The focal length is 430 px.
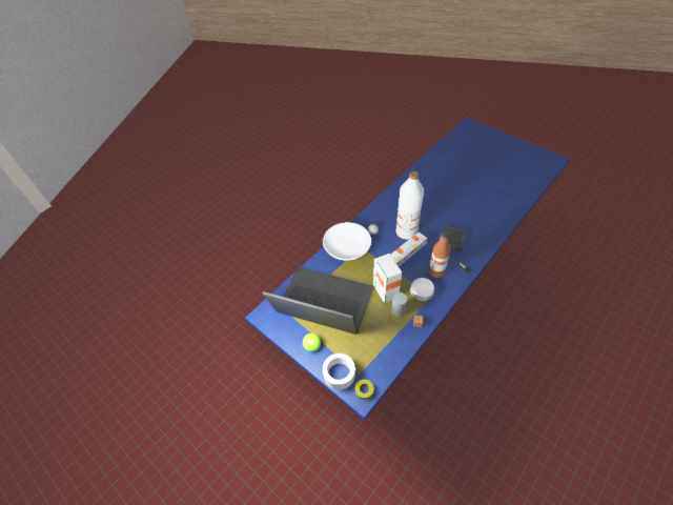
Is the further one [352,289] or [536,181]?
[536,181]

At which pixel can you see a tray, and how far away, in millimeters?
[455, 238], 1734 millimeters

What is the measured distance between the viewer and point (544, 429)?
186.1cm

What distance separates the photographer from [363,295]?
1.574 metres

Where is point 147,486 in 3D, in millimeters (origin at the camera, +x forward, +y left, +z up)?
(1792, 794, -984)

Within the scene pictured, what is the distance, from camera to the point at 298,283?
1619 millimetres

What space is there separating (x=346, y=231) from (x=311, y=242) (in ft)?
2.746

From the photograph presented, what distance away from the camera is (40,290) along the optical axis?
2.445m

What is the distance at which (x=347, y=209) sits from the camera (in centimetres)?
273.5

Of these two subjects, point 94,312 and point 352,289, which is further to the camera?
point 94,312

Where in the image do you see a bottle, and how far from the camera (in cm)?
(440, 255), 151.6 cm

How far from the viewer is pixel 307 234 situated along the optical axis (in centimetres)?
262.2

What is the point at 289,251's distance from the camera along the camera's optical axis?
254.1 centimetres

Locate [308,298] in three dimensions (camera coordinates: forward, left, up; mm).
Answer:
(1575, 103, -169)

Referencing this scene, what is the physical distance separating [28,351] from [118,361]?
49.6cm

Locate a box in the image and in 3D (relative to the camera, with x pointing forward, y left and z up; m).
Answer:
(409, 248), at (1.667, -0.286, 0.014)

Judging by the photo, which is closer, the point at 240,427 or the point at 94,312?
the point at 240,427

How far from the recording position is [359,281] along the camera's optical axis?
64.06 inches

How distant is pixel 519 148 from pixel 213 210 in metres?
1.850

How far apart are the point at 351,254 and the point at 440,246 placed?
0.367 m
